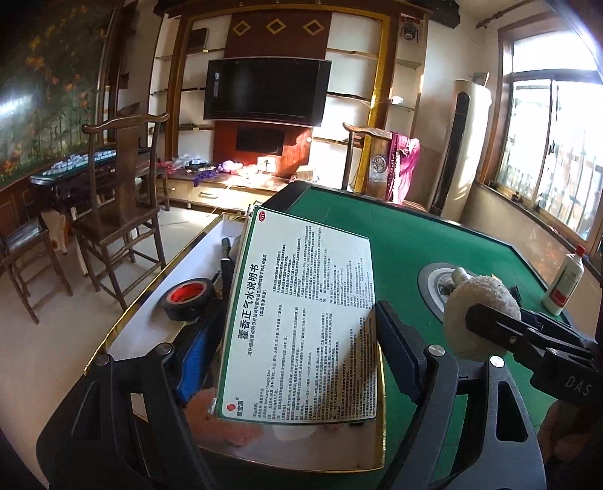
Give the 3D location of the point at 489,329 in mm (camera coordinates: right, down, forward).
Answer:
(115, 50, 98)

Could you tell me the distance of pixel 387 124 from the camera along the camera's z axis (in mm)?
1804

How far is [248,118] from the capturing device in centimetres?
198.5

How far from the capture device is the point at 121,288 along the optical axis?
111.8 cm

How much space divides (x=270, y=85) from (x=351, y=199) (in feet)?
5.837

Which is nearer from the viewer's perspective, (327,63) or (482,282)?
(482,282)

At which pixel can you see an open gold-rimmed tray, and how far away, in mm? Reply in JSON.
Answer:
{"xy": [151, 302], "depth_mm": 196}

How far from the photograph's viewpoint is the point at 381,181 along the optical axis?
1179 millimetres

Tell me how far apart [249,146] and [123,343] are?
7.793 ft

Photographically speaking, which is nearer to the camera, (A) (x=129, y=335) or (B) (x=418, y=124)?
(A) (x=129, y=335)

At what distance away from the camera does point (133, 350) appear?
0.522ft

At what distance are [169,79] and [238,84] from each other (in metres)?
0.942

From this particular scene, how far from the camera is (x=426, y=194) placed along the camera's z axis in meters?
1.966

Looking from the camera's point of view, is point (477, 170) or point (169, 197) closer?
point (477, 170)

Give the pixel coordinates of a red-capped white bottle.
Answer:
[563, 281]

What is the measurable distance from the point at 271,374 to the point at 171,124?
9.464 feet

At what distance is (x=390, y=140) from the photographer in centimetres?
108.6

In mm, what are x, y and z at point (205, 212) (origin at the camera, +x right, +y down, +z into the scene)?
(-921, -338, 2151)

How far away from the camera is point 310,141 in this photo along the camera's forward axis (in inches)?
82.83

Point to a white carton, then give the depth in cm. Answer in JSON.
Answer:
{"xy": [302, 320], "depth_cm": 9.2}
